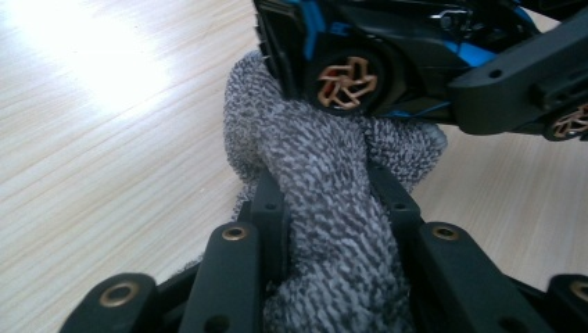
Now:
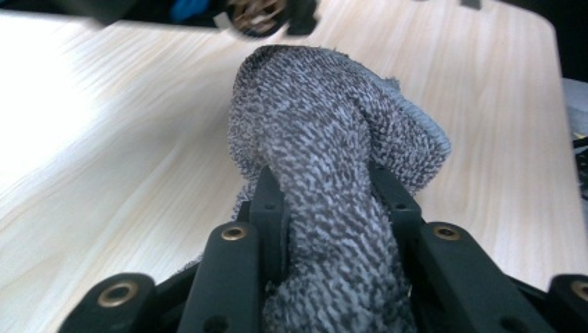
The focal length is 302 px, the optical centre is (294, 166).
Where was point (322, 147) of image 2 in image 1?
moved
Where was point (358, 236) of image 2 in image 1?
on the gripper
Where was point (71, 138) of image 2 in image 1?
hidden
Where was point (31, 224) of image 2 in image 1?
hidden
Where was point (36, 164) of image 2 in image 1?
hidden
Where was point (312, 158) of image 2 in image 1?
moved
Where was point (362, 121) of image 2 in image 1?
moved
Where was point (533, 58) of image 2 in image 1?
out of view
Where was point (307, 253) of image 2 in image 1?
on the gripper
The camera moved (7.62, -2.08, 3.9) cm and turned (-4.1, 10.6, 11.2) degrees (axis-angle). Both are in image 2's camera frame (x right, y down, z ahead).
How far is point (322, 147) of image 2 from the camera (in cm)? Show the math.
Same point in image 1: it moved, so can't triangulate
Depth by eye ≈ 7.6 cm
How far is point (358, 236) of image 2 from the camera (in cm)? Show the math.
Same point in image 1: it moves with the camera, so can't triangulate
Depth by eye ≈ 6.1 cm
